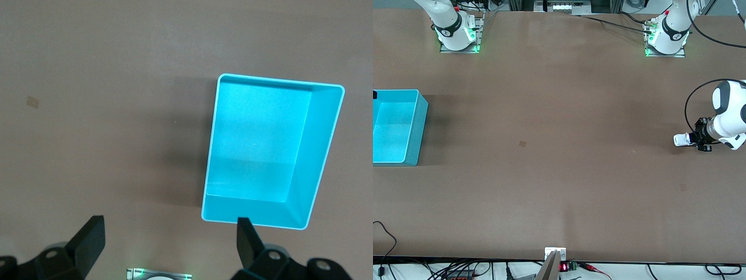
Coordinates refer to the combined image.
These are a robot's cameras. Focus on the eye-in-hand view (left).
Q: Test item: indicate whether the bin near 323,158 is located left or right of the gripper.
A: right
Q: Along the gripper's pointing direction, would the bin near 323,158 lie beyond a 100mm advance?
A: yep
